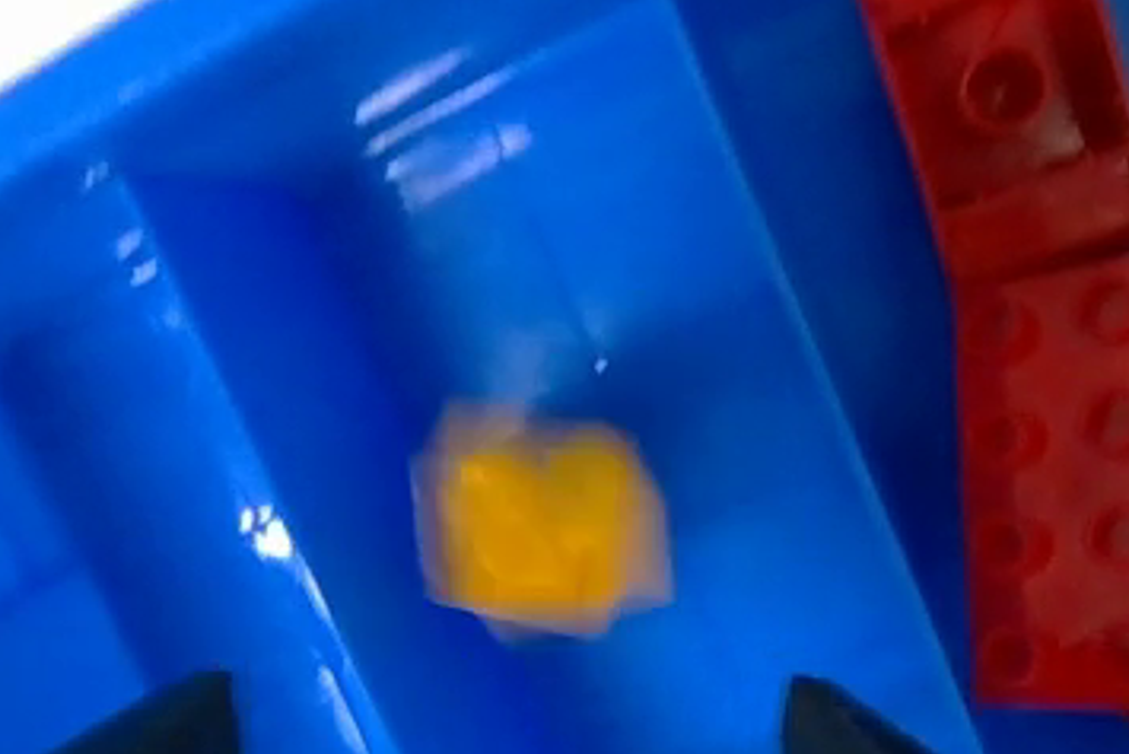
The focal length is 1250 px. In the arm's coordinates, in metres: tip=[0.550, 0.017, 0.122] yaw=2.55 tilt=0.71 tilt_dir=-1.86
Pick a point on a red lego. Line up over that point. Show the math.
Red lego: at (1079, 364)
Spot straight below the gripper: (616, 585)
Gap right in the image: about 0.069 m
Gap up in the image: about 0.038 m
Image right, in the arm's axes = (cos(yaw), sin(yaw)) = (cos(2.55), sin(2.55)) = (-0.830, 0.558)
Image up, in the arm's axes = (-sin(yaw), cos(yaw)) = (-0.558, -0.830)
Move = gap right * image right + gap up * image up = 0.069 * (-0.830, 0.558) + 0.038 * (-0.558, -0.830) = (-0.078, 0.007) m
Goal = tip + move = (0.550, 0.017) + (-0.078, 0.007) = (0.472, 0.024) m
Distance to move = sqrt((-0.078)^2 + 0.007^2) = 0.078 m
Lined up before the move (within 0.02 m)? 0.078 >= 0.02, so no
